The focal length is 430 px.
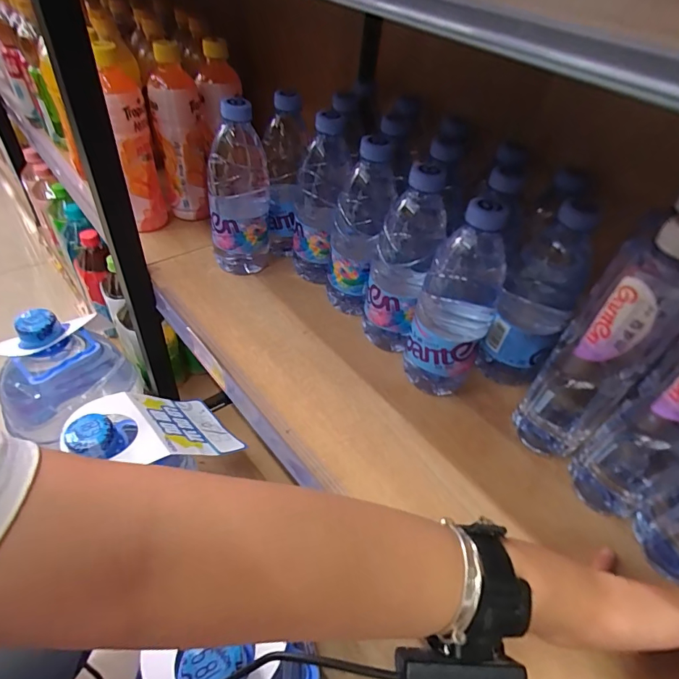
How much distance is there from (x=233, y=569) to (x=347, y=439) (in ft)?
0.71

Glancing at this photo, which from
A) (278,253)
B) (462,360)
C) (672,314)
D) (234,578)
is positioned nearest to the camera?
(234,578)

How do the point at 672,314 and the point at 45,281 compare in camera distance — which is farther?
the point at 45,281

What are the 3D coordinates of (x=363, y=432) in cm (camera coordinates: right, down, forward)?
(2.2, 8.8, 40.9)

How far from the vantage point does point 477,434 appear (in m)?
0.42

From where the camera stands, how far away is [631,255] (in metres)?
0.30

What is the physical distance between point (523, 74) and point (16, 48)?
0.82 m

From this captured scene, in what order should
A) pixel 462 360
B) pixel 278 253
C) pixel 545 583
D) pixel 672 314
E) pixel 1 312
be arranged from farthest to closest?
pixel 1 312 → pixel 278 253 → pixel 462 360 → pixel 672 314 → pixel 545 583

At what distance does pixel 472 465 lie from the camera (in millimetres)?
399

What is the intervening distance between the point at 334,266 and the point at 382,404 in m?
0.16

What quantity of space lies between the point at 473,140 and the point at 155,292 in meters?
0.41

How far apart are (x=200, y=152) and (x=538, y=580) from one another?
602 millimetres

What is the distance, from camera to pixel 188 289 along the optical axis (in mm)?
527

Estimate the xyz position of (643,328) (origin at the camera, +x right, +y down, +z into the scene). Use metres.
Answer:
(0.207, -0.008, 0.292)

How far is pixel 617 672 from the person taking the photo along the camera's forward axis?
29.0 centimetres

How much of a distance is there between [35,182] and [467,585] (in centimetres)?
128.2

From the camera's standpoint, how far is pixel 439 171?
36.8 cm

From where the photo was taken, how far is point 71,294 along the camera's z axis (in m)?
1.17

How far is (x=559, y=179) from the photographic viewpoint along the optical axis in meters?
0.40

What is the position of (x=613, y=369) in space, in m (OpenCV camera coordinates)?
(0.217, 0.024, 0.341)

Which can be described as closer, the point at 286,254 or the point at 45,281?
the point at 286,254

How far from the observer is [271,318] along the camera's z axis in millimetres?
510

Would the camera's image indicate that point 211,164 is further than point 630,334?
Yes
